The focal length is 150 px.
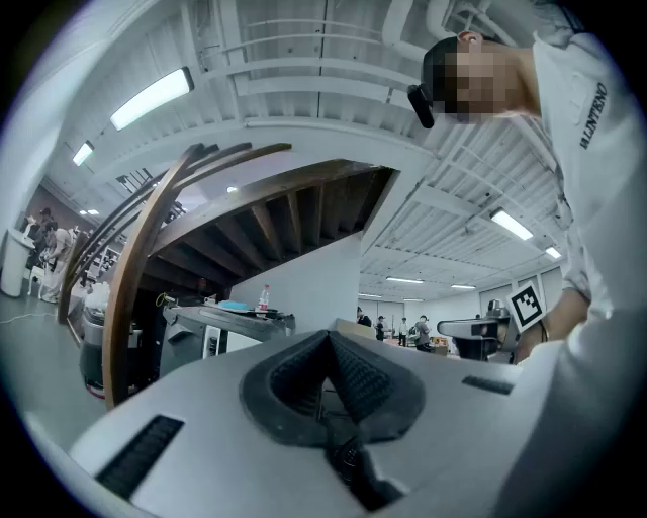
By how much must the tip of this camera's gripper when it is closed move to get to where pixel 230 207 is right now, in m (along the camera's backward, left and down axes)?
(-0.784, 0.638, -0.387)

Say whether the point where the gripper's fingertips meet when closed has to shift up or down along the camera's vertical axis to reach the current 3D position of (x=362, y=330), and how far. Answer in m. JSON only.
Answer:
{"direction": "down", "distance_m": 0.894}

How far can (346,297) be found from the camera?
2113 millimetres

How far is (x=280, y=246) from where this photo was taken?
1.842 meters

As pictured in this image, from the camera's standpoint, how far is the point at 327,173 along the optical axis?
1.059 m

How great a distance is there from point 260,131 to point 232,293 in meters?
1.889

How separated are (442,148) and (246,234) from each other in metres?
1.871

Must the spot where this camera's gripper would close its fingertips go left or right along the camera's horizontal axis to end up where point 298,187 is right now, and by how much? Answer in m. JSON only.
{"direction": "left", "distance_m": 0.198}

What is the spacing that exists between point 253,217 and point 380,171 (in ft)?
4.183

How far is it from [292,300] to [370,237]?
4.854 ft

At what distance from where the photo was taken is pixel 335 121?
0.951 metres

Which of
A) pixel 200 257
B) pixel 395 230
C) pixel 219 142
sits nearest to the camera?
pixel 219 142

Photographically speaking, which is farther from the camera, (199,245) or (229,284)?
(229,284)

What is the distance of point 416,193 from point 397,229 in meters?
1.085

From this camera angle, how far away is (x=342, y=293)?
2115mm

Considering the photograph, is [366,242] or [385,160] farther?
[366,242]

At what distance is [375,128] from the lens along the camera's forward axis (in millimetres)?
974

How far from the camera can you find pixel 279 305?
191.0 cm

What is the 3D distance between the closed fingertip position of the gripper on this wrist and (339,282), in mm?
2066

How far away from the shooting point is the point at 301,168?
41.61 inches

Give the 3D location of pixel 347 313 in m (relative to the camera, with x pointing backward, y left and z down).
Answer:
(-2.060, -0.302, 0.777)

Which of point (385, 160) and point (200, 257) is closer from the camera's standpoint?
point (385, 160)

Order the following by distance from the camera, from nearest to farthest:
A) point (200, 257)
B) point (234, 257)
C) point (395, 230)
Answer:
point (200, 257), point (234, 257), point (395, 230)

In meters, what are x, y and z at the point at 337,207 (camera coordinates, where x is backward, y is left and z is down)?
(-1.593, -0.123, -0.539)

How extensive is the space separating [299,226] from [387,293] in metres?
4.017

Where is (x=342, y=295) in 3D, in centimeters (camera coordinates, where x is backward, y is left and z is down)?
(-210.8, -23.2, 53.8)

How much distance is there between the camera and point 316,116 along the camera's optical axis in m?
0.995
